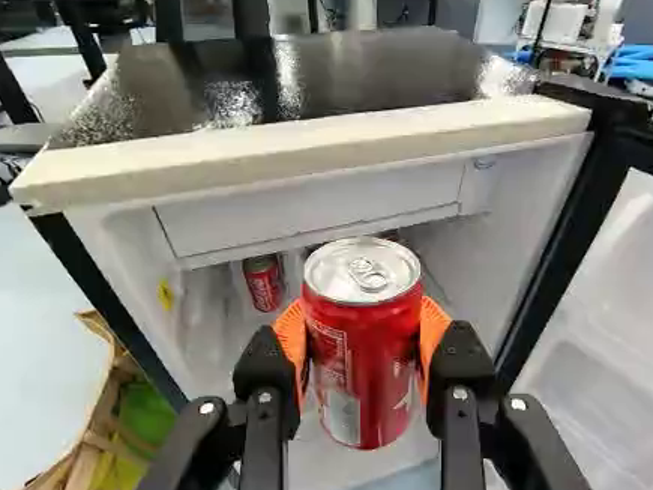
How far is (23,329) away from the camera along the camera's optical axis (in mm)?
1175

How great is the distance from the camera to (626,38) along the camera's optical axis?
271.6 centimetres

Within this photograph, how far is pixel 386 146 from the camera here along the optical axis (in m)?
0.27

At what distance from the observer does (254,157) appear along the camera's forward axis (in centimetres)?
25.2

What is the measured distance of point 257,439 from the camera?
0.11m

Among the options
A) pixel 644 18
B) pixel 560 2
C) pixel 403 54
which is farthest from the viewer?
pixel 644 18

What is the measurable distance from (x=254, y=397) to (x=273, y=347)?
0.03 meters

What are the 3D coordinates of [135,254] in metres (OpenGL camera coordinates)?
(-0.153, -0.008, -0.306)

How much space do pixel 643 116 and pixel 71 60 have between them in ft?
15.74

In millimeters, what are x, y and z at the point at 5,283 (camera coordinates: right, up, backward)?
(-1115, -135, -1345)

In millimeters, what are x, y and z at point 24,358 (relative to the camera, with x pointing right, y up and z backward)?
(-858, -326, -1092)

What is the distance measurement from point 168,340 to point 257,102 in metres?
0.23

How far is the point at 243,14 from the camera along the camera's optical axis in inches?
27.88

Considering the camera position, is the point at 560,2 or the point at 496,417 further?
the point at 560,2

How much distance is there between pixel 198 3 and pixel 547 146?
621 millimetres

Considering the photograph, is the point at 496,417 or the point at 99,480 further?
the point at 99,480

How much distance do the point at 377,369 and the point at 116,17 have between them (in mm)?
3110

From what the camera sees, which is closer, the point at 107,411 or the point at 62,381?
the point at 107,411

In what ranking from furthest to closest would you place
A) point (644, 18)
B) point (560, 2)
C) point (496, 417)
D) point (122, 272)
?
1. point (644, 18)
2. point (560, 2)
3. point (122, 272)
4. point (496, 417)

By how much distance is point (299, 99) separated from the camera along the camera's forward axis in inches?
12.93

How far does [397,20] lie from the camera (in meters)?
2.86

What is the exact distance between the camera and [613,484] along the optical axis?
0.33 metres

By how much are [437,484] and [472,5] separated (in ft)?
10.59
